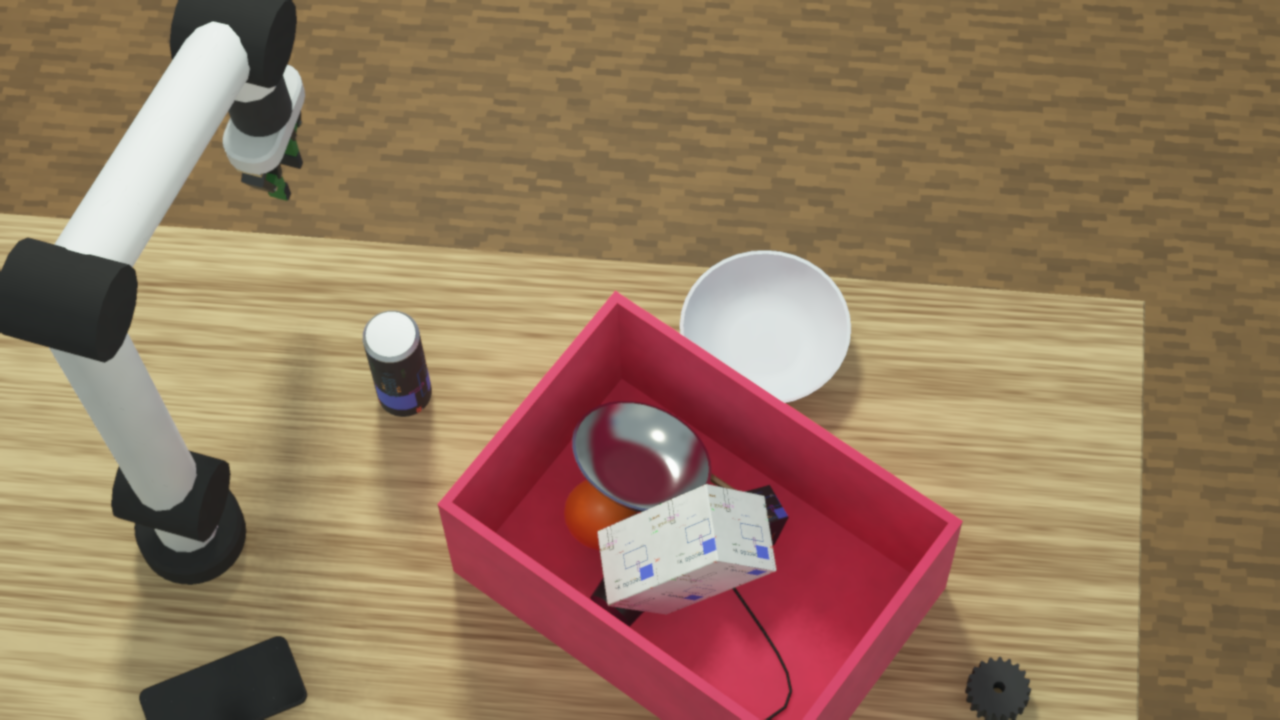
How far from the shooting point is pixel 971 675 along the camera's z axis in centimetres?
238.5

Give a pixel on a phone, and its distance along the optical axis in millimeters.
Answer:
(231,687), 2406 millimeters

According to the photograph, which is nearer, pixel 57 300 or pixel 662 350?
pixel 57 300

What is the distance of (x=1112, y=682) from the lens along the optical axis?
240.1cm

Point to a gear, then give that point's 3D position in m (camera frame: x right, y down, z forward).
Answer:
(1000, 680), at (0.327, 0.291, 2.382)

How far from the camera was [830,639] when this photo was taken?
7.942 feet

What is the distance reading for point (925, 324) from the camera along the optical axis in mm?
2558

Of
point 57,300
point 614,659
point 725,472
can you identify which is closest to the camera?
point 57,300

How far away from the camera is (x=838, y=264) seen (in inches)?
137.05

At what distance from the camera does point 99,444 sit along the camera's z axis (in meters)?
2.520

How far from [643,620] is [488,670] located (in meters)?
0.150

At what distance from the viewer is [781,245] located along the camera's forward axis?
11.465ft

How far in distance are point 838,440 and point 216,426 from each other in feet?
2.027

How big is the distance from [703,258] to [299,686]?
4.043 ft

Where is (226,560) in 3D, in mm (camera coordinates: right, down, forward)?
(-385, 187, 2442)

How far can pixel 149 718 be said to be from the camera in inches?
94.31

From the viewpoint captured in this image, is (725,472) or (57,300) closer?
(57,300)

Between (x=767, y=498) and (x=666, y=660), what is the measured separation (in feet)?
0.764

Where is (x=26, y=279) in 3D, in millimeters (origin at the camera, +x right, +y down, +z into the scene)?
(-458, -60, 1956)
